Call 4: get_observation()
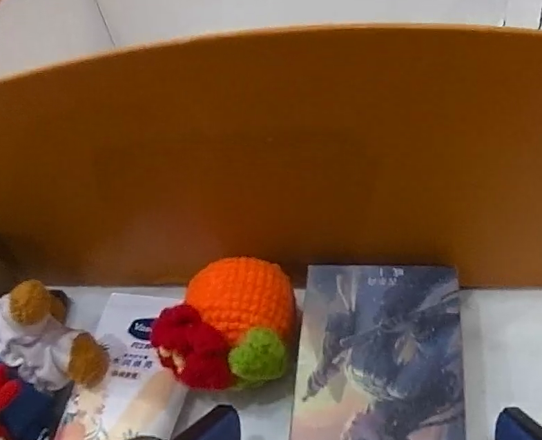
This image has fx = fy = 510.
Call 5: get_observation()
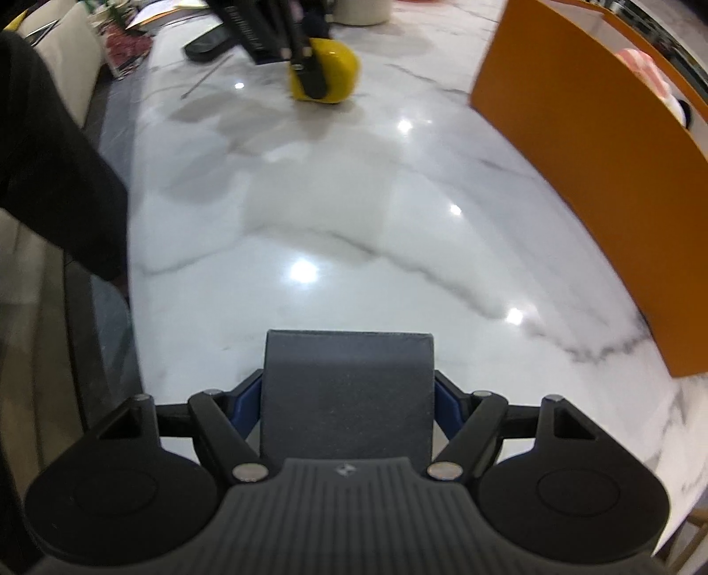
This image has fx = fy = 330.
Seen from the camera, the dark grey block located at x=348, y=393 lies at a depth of 10.3 cm.
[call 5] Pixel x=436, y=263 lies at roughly 17.4 cm from the camera.
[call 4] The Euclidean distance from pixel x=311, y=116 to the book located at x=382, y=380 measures 8.3 cm.
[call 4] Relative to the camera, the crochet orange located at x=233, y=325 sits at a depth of 16.4 cm.
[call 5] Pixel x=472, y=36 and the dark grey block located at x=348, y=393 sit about 39.2 cm from each other.
